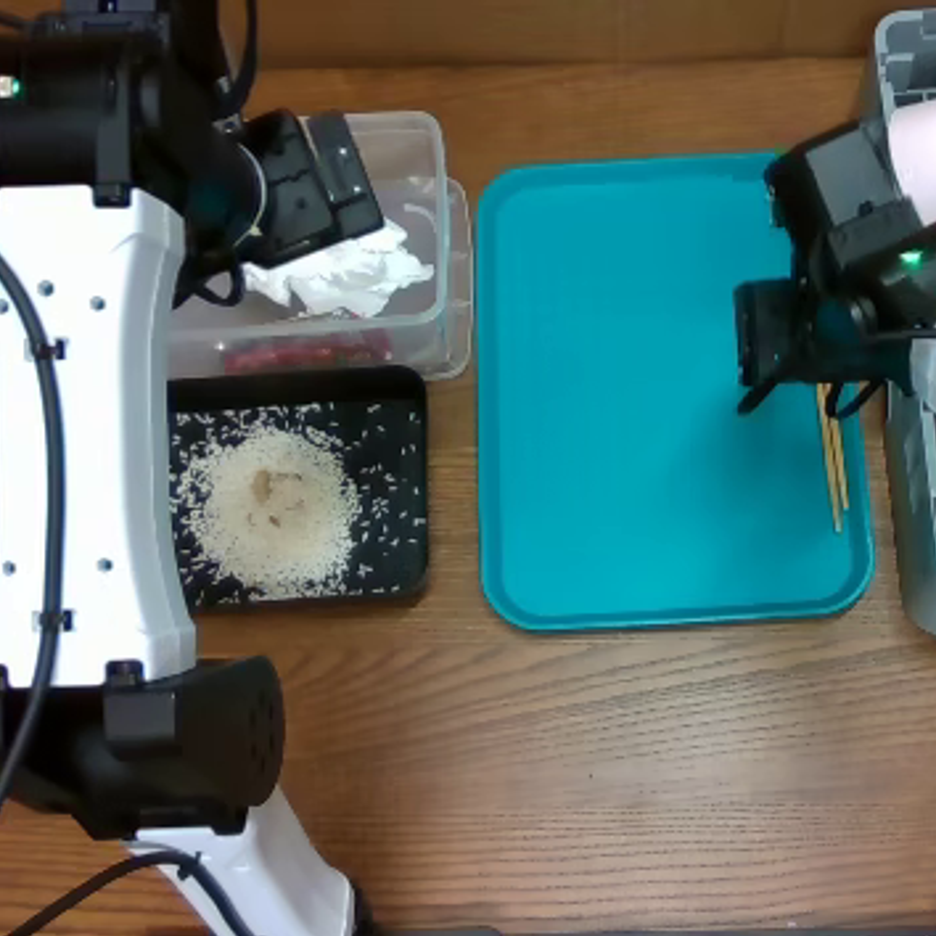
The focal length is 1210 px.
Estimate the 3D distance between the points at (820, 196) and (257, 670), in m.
0.365
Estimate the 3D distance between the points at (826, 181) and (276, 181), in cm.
28.1
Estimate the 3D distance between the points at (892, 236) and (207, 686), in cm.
40.0
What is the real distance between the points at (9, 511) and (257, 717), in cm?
13.1
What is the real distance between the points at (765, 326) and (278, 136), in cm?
30.4
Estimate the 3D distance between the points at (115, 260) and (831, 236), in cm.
35.0
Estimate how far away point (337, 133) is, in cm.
63.8
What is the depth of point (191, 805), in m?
0.490
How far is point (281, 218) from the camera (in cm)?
61.1
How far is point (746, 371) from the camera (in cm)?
77.4
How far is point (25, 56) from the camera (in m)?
0.430
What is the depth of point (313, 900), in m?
0.640
